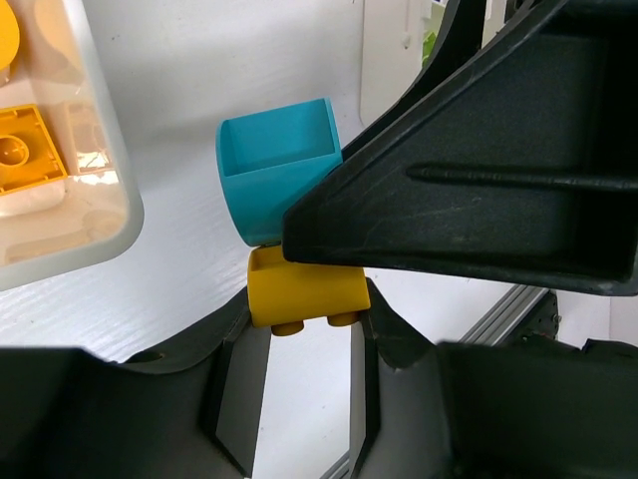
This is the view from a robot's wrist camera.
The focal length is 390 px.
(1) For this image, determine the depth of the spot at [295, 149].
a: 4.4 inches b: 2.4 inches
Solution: a
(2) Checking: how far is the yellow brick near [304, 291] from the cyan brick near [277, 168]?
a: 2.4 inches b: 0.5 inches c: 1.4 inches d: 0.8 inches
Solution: c
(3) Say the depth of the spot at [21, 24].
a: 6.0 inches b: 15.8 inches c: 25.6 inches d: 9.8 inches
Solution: a
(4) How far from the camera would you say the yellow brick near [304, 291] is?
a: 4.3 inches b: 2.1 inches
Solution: a
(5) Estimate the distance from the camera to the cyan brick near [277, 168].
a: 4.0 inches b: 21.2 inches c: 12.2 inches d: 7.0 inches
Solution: a
